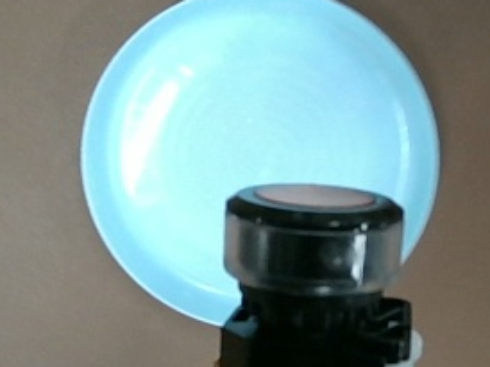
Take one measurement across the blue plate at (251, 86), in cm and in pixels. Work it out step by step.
Actual size ≈ 18.4 cm
Edges: (89, 202), (420, 83)
Size in pixels = √((420 − 89)² + (202 − 83)²) = 352 px
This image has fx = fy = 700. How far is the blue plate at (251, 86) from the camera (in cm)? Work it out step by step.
Depth = focal length × actual size / size in pixels = 700 × 18.4 / 352 = 36.6 cm
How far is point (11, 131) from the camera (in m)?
0.36
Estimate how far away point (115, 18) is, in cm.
35.5
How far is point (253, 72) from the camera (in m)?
0.36
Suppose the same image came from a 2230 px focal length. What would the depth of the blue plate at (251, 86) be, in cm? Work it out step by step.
Depth = focal length × actual size / size in pixels = 2230 × 18.4 / 352 = 116.6 cm
